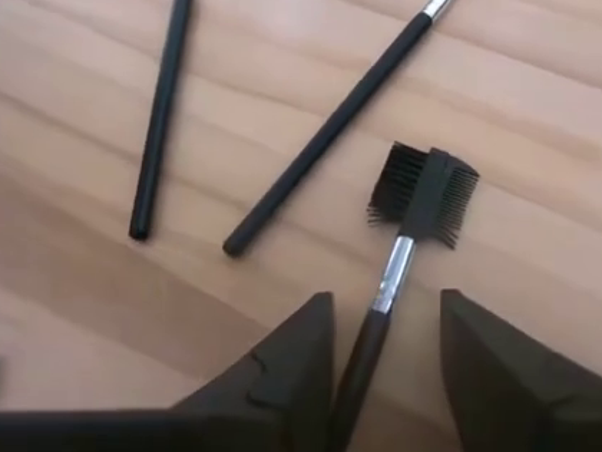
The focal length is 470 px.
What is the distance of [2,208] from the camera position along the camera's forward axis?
114 mm

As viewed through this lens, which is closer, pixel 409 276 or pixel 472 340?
pixel 472 340

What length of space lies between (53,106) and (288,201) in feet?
0.223

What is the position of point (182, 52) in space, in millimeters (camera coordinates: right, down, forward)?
(-32, -47, 131)

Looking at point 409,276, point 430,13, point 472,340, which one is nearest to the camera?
point 472,340

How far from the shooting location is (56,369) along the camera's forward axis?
0.096 m

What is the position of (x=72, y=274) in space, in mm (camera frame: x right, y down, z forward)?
(-49, 11, 105)

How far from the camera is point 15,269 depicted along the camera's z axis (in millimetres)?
107

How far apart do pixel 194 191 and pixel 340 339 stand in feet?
0.157

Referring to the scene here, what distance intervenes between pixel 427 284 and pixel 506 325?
0.023 metres

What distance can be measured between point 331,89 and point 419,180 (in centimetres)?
3.6

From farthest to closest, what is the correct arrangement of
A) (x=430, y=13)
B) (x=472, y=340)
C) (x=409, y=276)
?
(x=430, y=13), (x=409, y=276), (x=472, y=340)

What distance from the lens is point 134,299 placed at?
3.99 inches

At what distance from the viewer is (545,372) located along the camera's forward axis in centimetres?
6.2

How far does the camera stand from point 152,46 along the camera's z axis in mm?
133

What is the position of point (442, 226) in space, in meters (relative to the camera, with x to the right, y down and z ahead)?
(0.031, 0.000, 0.101)

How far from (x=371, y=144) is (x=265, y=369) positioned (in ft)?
0.211

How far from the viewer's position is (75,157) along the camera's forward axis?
119mm

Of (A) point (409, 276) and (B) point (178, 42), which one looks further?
(B) point (178, 42)

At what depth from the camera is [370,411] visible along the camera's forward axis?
0.087 meters

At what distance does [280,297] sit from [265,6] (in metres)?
0.087

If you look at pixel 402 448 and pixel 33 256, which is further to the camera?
pixel 33 256

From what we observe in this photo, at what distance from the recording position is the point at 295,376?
6.5 centimetres
